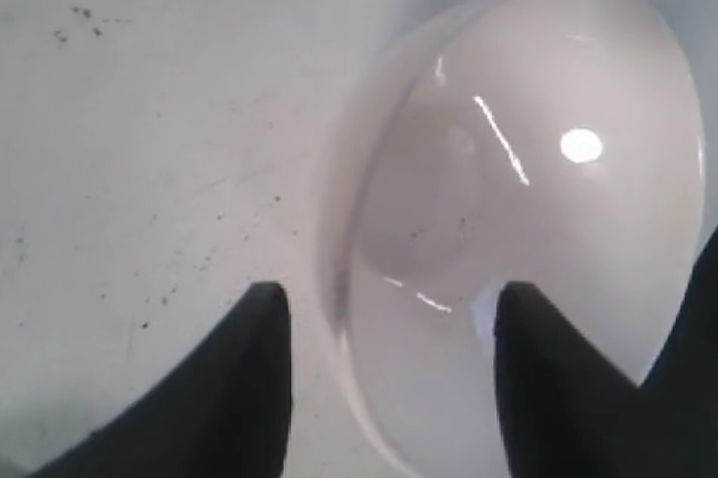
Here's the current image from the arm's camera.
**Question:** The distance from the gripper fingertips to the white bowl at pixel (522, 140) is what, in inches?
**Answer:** ~4.0 inches

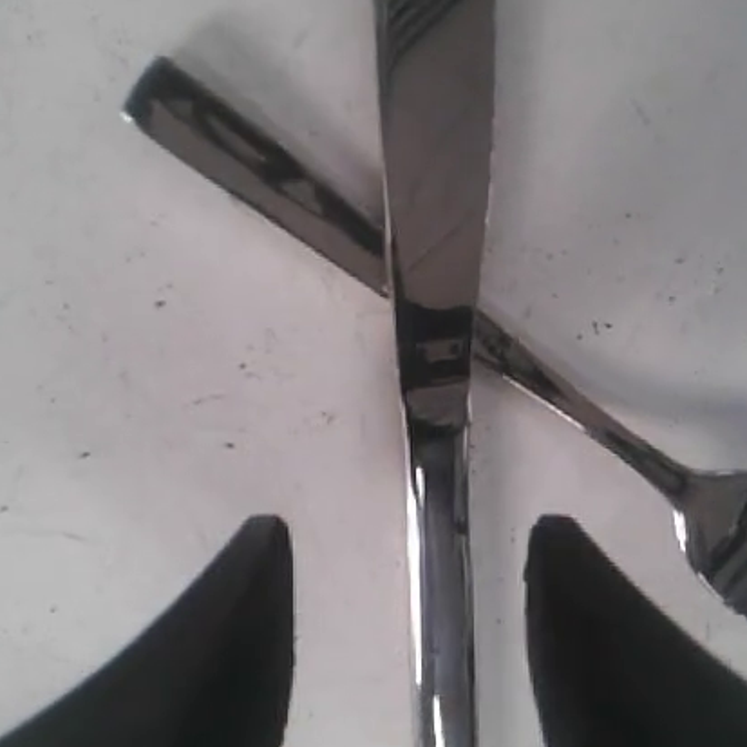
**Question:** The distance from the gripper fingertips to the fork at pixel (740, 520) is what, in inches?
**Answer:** ~2.8 inches

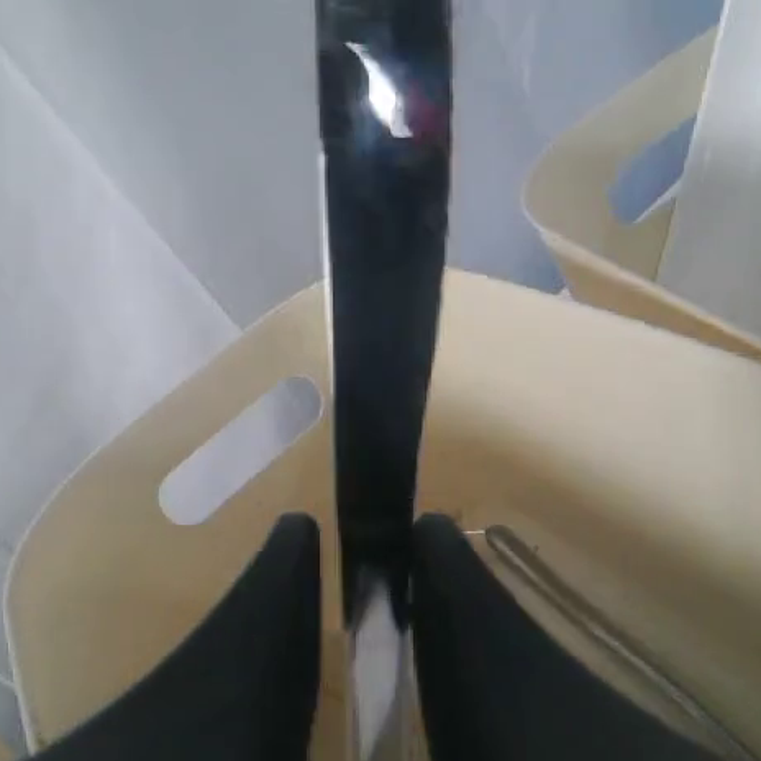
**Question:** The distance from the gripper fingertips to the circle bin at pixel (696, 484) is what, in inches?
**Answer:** ~5.8 inches

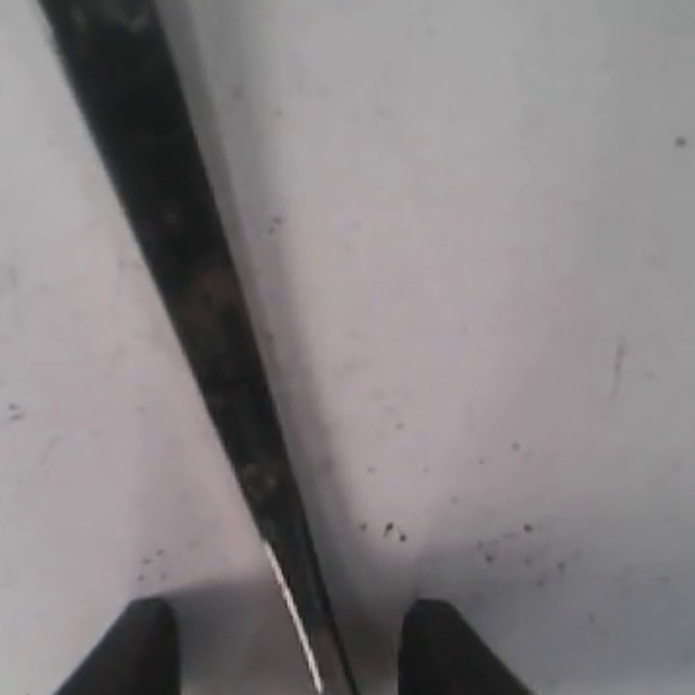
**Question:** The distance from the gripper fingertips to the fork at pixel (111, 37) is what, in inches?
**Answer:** ~3.0 inches

